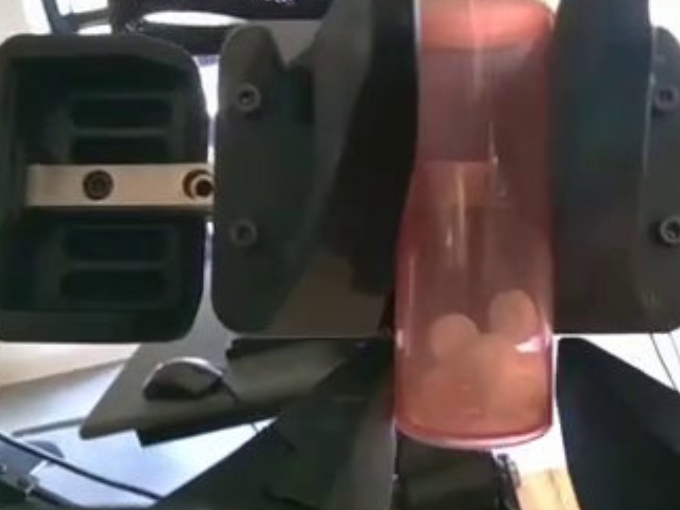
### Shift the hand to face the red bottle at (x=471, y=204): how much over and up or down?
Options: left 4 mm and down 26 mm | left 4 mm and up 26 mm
left 4 mm and up 26 mm

